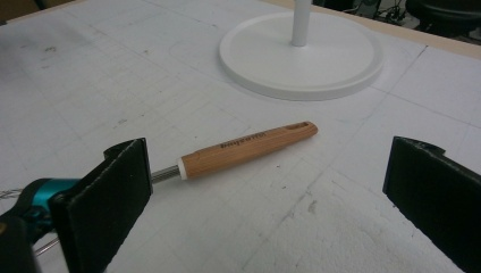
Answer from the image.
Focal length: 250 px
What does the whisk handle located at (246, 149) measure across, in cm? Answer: 1.8 cm wide.
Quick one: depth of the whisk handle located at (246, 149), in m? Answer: 0.192 m from the camera.
